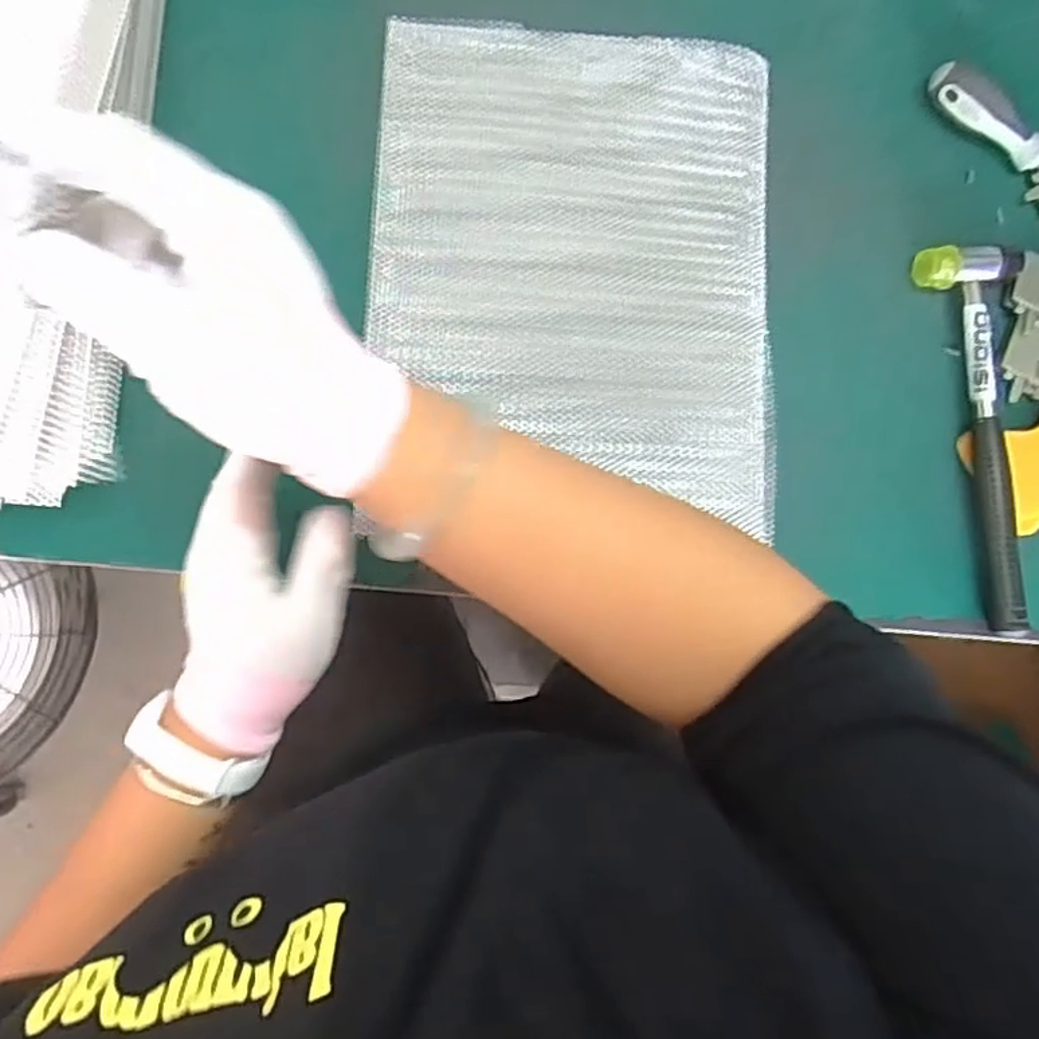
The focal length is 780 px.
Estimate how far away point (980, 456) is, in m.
0.472
